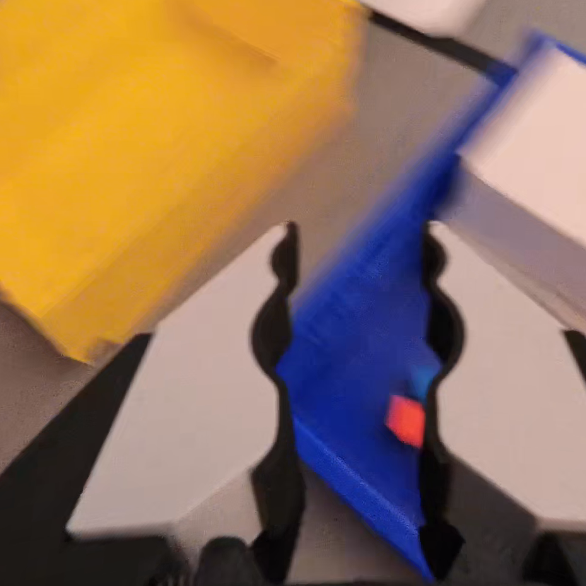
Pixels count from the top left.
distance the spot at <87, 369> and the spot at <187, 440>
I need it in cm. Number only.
33.9
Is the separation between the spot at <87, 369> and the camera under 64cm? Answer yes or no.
Yes.
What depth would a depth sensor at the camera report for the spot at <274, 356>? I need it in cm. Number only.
10.9
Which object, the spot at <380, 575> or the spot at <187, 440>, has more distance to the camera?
spot at <380, 575>
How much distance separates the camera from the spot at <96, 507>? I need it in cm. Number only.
7.0
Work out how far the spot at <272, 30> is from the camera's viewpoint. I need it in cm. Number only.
42.3
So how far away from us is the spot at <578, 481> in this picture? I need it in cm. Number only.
6.4
